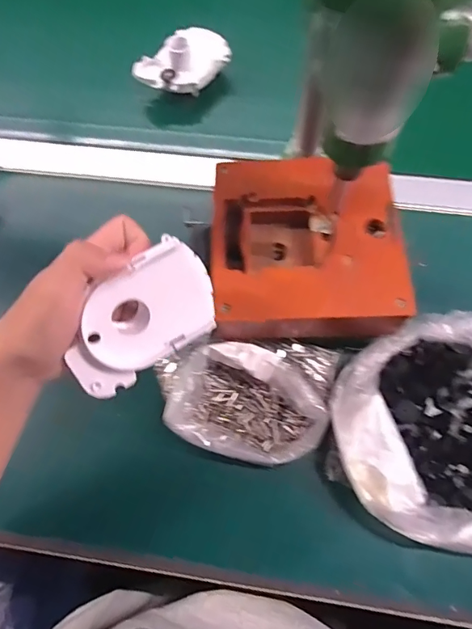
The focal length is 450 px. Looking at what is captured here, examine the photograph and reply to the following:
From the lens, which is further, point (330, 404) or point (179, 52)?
point (179, 52)

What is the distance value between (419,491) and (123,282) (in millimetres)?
255

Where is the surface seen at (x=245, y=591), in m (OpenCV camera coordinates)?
(0.007, 0.220, 0.359)

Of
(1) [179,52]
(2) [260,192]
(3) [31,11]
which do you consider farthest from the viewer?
(3) [31,11]

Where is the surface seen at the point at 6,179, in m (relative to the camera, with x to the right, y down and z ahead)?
(-0.239, -0.141, 0.472)

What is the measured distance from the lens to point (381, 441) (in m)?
0.332

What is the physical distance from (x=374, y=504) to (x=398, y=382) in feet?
0.310

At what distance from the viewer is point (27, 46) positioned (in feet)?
4.149

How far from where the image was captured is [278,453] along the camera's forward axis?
0.357 metres

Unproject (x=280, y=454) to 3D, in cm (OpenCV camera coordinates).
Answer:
(3.5, 11.0, 35.5)

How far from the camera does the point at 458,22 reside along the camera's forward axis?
21.9 cm

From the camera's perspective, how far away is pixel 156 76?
0.491 metres

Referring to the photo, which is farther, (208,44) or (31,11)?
(31,11)

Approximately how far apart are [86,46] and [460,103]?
1060 mm

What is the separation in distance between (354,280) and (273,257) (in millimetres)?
81

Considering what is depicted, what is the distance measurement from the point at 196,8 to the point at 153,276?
1503 millimetres

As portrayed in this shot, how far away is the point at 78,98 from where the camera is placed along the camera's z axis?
142.9 cm

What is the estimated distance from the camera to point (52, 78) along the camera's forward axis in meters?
1.355

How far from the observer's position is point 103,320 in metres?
0.274

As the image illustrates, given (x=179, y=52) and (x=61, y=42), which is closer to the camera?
(x=179, y=52)

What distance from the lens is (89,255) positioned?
0.245 meters

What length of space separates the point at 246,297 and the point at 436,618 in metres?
0.265

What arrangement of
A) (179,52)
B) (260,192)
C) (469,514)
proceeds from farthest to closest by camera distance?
(179,52) > (260,192) > (469,514)
